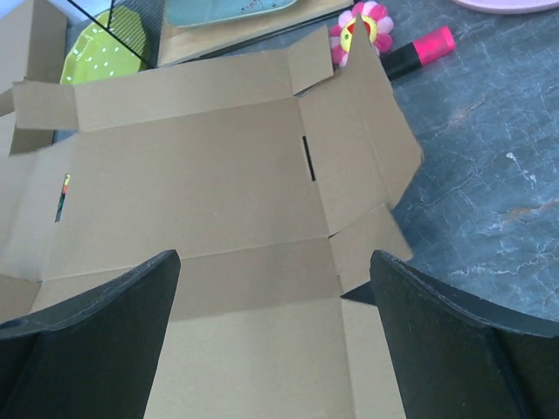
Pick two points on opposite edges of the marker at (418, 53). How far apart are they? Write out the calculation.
True size ~ 2.5 cm
Edges: (413, 41), (424, 64)
Size in pixels = sqrt((424 - 413)**2 + (64 - 41)**2) = 25 px
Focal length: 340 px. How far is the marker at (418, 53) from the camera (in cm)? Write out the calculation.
Depth = focal length * true size / size in pixels = 340 * 2.5 / 25 = 34.0 cm
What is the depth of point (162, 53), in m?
0.49
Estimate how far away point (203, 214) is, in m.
0.33
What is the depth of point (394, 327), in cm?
12.0
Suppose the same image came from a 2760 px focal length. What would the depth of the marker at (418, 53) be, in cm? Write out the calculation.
Depth = focal length * true size / size in pixels = 2760 * 2.5 / 25 = 276.0 cm
